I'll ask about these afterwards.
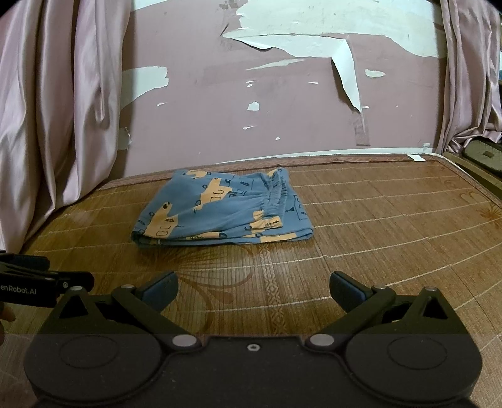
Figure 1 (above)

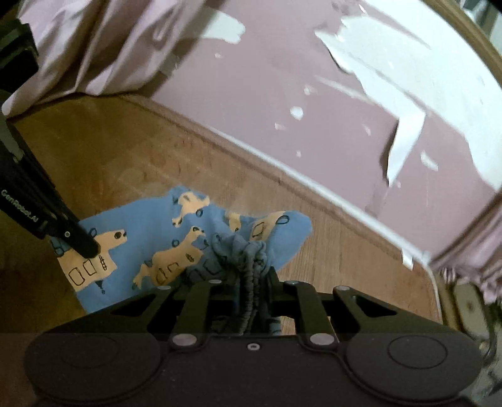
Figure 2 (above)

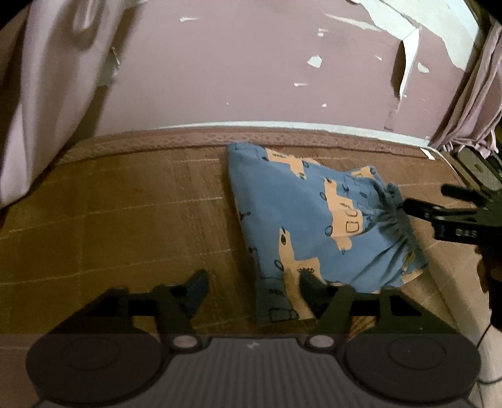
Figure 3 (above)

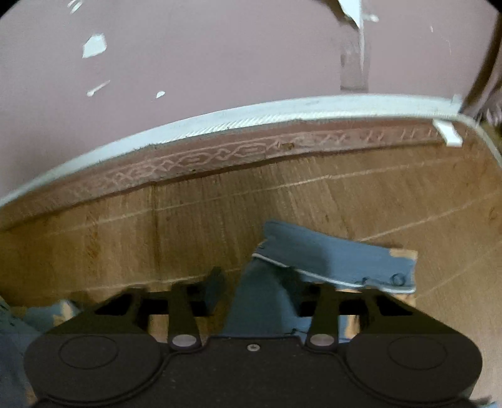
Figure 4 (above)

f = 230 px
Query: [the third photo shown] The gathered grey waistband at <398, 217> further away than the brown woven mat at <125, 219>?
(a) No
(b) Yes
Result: (b)
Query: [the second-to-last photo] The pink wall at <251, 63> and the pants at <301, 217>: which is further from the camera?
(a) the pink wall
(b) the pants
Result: (a)
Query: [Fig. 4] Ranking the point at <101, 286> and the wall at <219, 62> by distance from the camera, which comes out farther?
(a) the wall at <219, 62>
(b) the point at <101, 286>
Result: (a)
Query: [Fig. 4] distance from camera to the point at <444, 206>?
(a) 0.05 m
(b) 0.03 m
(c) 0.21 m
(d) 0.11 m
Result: (c)
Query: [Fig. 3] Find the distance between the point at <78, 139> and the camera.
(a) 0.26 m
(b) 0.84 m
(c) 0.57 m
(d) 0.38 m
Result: (a)
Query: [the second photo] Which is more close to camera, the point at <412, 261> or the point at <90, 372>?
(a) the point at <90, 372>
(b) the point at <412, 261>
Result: (a)
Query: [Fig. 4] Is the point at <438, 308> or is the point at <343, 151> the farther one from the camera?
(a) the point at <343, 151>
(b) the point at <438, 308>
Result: (a)
